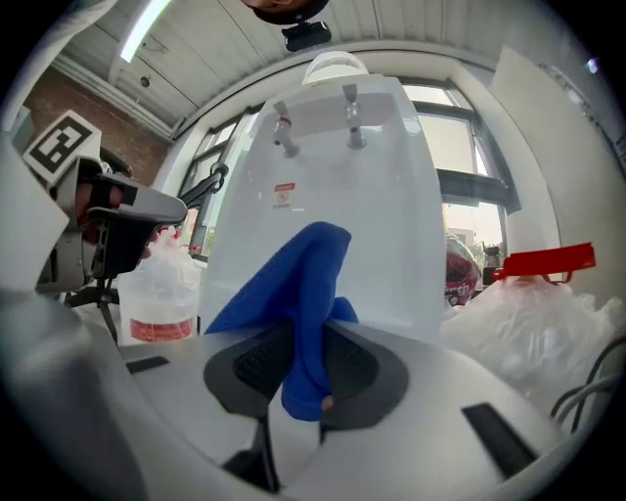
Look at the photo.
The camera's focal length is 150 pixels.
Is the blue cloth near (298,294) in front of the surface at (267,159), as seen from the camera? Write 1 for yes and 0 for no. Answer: 1
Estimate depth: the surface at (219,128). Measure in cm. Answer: 188.5 centimeters
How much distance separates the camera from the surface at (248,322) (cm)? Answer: 8.3 centimeters
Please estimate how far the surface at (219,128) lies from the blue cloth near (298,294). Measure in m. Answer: 3.150 meters
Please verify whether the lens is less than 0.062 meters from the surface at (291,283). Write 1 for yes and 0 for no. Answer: 0
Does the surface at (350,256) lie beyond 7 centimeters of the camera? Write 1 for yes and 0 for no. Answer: 1
